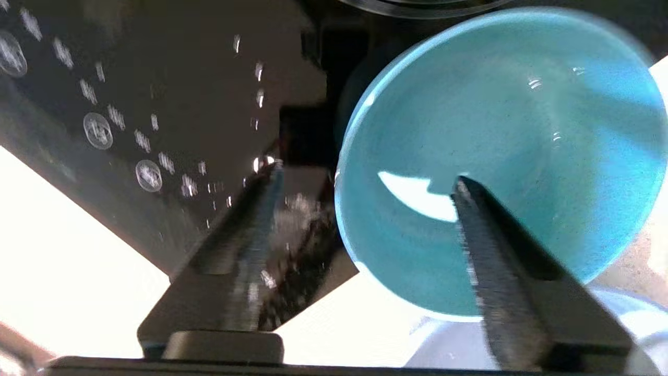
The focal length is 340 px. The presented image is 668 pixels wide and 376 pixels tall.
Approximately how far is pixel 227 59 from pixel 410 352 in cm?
19.5

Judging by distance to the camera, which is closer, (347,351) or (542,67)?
(542,67)

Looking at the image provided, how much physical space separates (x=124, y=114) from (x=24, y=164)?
0.203 ft

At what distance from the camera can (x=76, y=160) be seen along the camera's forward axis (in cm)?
16.8

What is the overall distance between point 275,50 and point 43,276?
17.8 centimetres

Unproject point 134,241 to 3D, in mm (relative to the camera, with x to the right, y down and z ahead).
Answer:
(-109, 26, 185)

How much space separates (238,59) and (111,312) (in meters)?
0.163

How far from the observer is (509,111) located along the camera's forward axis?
0.156 m

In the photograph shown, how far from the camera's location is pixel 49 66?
0.497 feet

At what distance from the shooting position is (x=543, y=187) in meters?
0.167

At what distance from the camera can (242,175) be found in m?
0.170

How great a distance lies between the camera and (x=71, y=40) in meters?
0.147

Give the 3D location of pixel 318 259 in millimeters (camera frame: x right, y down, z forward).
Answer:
(-9, 36, 187)

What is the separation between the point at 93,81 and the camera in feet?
0.504

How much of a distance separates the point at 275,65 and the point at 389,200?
3.29 inches

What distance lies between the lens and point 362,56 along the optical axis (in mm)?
150

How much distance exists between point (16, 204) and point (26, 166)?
0.024 m

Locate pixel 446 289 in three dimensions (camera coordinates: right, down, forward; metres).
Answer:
(0.056, 0.048, 0.169)

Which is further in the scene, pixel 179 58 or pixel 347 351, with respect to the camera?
pixel 347 351

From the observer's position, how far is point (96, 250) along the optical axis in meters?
0.185
